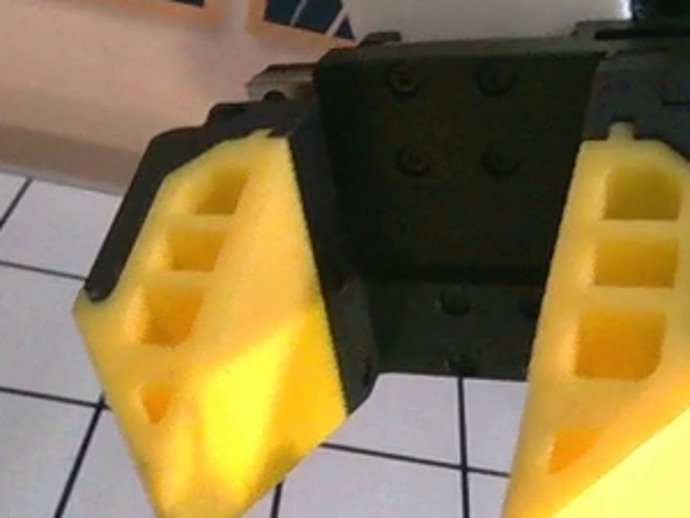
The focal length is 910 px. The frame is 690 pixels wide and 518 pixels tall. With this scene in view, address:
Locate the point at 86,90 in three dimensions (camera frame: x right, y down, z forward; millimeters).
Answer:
(-190, -123, 692)

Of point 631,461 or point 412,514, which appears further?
point 412,514

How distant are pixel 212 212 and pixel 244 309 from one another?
0.080ft

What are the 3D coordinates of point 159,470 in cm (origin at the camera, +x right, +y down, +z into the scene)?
(-2.3, 2.6, 11.4)

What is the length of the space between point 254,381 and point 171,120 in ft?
1.949

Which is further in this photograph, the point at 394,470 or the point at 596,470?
the point at 394,470

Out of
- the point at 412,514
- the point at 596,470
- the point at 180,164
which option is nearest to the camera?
the point at 596,470

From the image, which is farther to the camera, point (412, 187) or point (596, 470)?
point (412, 187)

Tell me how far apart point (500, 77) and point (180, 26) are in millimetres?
547

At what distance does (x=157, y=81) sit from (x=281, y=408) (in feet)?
1.893

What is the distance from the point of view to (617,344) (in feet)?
0.364

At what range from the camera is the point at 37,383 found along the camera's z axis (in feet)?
1.625

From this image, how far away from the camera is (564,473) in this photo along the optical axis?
99 millimetres

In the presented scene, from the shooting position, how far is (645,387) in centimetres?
10.2

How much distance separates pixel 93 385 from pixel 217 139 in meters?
0.378

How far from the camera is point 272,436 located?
0.140 metres

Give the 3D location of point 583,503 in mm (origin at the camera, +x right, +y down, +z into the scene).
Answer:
(26, 27, 98)

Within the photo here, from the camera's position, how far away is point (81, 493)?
1.458 ft

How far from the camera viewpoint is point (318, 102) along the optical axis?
157mm

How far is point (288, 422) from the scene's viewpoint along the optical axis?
5.75 inches

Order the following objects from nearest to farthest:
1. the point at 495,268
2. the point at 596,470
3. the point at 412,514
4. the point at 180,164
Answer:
the point at 596,470 → the point at 180,164 → the point at 495,268 → the point at 412,514

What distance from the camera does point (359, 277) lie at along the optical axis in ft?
0.587

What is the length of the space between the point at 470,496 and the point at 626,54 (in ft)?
1.248
